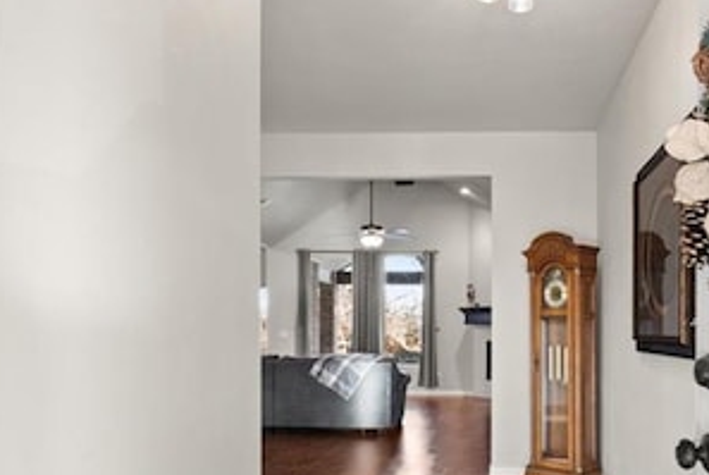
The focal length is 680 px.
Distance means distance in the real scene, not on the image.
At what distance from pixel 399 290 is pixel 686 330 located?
8.86 m

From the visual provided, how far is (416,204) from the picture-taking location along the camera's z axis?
10826 mm

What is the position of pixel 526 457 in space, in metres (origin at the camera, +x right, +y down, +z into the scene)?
(1.20, 1.53, 4.49)

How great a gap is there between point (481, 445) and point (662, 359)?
3.45 m

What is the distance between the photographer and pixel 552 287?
14.4 feet

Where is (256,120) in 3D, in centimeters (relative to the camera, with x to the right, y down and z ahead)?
(-24, -29, 193)

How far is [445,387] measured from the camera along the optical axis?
10578 mm

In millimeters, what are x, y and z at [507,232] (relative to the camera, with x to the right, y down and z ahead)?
(1097, -29, 4764)

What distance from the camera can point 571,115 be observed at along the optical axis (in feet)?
14.5

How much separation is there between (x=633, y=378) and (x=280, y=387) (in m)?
4.23

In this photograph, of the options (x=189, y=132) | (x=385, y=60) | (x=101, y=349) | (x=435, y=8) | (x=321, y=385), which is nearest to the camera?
(x=101, y=349)

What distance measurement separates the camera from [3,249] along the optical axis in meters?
0.99

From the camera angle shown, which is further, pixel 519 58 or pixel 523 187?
pixel 523 187

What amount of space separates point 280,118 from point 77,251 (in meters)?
3.85

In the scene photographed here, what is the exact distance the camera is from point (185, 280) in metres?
1.50

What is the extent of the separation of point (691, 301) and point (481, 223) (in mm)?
8359

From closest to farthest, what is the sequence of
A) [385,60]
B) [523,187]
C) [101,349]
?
[101,349] → [385,60] → [523,187]

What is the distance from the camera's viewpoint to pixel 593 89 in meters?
3.97

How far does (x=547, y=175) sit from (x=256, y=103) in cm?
327

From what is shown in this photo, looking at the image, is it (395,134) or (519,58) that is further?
(395,134)

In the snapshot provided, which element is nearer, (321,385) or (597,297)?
(597,297)

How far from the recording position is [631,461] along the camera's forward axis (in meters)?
3.28

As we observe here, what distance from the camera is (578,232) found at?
15.2 ft
